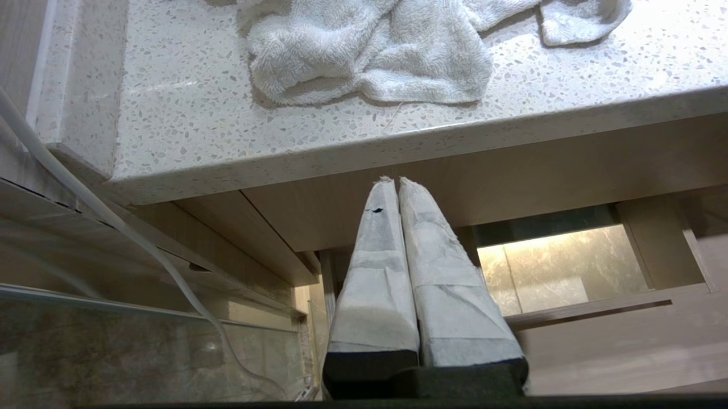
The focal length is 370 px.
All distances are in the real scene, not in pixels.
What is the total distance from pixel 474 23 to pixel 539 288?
3.104 ft

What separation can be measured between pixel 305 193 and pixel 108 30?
18.7 cm

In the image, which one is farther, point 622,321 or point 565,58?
point 622,321

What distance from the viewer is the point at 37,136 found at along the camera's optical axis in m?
0.179

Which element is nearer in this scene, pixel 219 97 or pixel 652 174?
pixel 219 97

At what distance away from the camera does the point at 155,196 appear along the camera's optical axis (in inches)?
9.55

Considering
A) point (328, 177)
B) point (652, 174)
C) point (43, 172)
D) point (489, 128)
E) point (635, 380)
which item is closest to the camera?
point (43, 172)

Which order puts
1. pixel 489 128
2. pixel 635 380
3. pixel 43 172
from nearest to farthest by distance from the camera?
pixel 43 172, pixel 489 128, pixel 635 380

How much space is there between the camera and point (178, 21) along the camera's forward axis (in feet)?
0.846

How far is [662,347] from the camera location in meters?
0.709

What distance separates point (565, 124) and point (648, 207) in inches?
26.19

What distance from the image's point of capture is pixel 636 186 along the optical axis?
1.646ft

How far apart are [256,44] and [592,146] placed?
32.2 centimetres

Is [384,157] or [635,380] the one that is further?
[635,380]

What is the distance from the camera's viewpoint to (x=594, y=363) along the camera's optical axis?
705mm

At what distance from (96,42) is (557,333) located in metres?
0.830

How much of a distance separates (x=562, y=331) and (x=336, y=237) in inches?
20.96

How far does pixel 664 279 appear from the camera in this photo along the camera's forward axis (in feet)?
2.349

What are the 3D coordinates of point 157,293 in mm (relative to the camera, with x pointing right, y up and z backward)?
(-185, -74, -334)

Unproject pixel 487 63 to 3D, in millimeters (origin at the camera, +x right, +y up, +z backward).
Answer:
(78, 91, -218)

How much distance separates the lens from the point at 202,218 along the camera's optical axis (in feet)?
1.183

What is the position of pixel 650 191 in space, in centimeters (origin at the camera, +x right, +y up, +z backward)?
(45.2, 3.3, -55.1)

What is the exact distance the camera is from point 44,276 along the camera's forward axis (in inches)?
9.03
